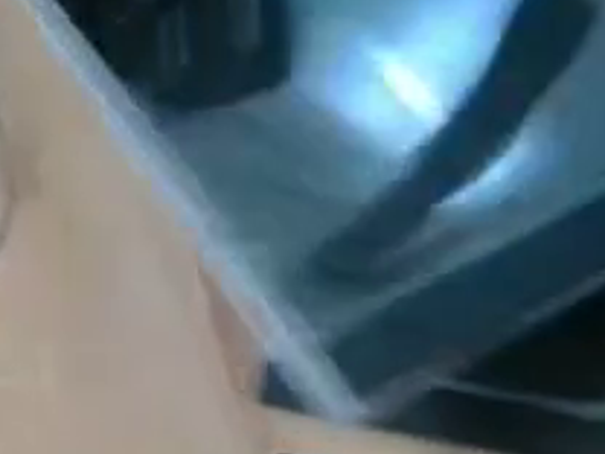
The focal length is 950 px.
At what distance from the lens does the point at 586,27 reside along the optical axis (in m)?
0.240

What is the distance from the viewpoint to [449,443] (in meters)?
0.221

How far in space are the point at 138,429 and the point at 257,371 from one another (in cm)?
3.9

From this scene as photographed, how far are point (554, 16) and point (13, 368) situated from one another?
7.00 inches

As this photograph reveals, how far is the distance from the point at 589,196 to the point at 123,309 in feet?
0.418

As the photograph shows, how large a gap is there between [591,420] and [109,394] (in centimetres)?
12.7

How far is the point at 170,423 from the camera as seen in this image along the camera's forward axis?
0.251 m

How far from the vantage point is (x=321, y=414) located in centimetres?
23.7

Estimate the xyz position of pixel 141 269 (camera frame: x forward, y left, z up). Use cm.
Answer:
(27.2, 4.8, -1.2)

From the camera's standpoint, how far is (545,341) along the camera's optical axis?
21.9 centimetres

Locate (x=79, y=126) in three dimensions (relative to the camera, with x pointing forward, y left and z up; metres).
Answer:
(0.298, 0.072, 0.032)

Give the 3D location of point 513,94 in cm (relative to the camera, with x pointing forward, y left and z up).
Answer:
(23.5, -4.8, 3.0)

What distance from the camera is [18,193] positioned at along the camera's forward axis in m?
0.299

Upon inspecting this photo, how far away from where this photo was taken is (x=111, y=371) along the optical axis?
263 mm

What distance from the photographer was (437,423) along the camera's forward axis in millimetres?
223

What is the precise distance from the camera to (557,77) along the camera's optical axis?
9.26 inches
